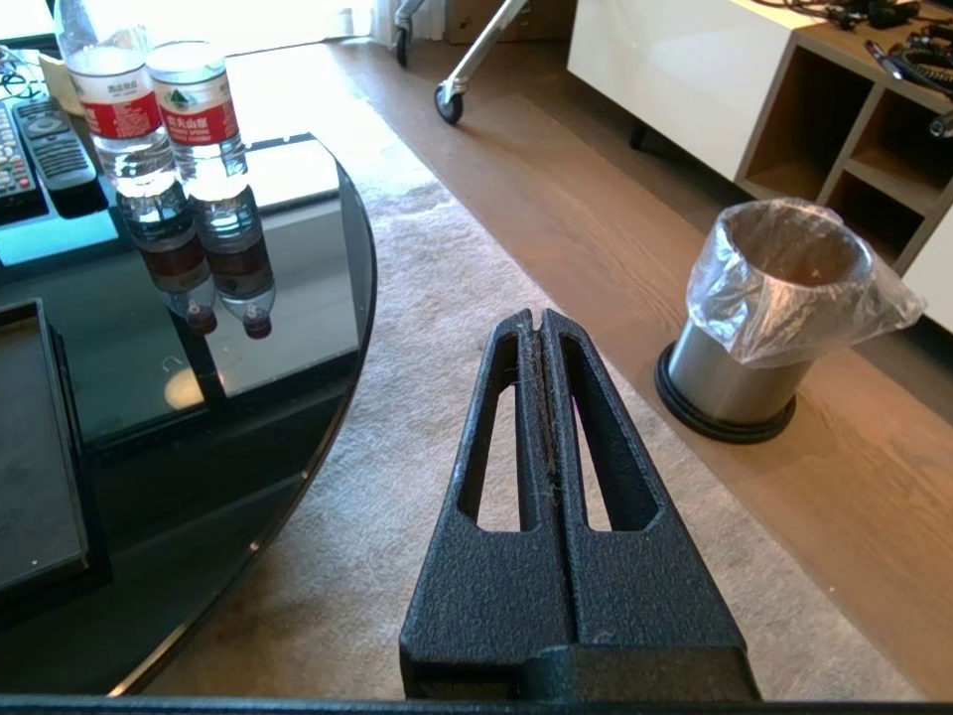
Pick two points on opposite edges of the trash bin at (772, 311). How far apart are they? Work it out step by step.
Real span ~ 36.6 cm
Edge pixels: (669, 411), (854, 232)
Span in the image = sqrt((854 - 669)**2 + (411 - 232)**2) = 257 px
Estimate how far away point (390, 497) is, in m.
0.914
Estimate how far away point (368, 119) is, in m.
1.665
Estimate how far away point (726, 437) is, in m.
1.008
